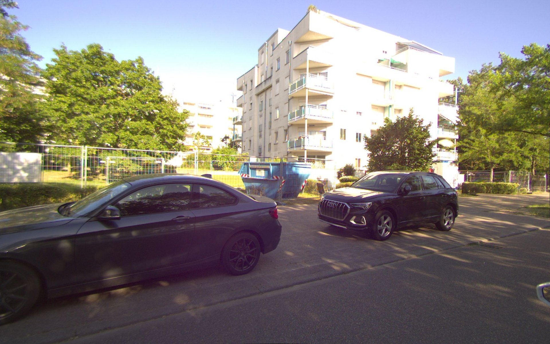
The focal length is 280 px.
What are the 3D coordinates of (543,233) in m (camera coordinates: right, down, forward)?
(7.47, 1.60, 7.91)

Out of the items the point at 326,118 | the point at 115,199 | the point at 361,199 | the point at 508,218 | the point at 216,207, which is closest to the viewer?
the point at 115,199

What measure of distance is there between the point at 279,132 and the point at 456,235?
25602 millimetres

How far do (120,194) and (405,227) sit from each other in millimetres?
7158

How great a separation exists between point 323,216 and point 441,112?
3537 cm

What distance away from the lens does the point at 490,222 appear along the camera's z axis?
9188mm

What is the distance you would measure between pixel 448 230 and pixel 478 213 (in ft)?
14.6

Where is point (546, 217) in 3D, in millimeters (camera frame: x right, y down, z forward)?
(10332, 1598, 10804)

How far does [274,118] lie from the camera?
32.9 metres

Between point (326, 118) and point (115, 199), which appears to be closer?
point (115, 199)

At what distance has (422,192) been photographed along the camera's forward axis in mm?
7183

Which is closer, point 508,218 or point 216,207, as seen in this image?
point 216,207

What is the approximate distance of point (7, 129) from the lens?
20846 millimetres

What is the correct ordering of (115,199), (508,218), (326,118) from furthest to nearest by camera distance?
1. (326,118)
2. (508,218)
3. (115,199)

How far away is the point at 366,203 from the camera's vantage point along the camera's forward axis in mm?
6367

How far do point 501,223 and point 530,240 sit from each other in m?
2.40

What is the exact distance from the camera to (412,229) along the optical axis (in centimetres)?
760

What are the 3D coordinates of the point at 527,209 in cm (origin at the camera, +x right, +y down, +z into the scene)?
(1114, 151, 1254)

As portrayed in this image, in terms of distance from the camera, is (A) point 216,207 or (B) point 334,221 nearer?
(A) point 216,207

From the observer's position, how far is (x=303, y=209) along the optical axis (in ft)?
33.0

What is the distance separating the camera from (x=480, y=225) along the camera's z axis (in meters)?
8.71

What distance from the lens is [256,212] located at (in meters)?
4.45

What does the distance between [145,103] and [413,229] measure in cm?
2079
